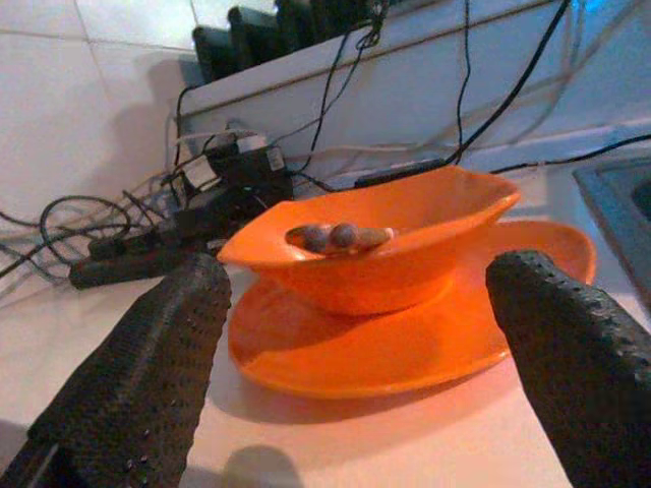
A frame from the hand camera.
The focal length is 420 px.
- Which of the point at <567, 228> and the point at <595, 115> is at the greater distance from the camera?
= point at <595, 115>
- Which is at less depth: the point at <107, 346> or the point at <247, 417>?
= point at <107, 346>
- distance from camera to the point at <158, 447> in centimetres? Roughly is fine.
= 6
- Which of the point at <449, 327> or the point at <132, 25> is the shorter distance from the camera?
= point at <449, 327>
- Determine the distance from the point at <132, 25> to the point at <247, 417>. I need it in centimetres. Roughly is fine.
= 75
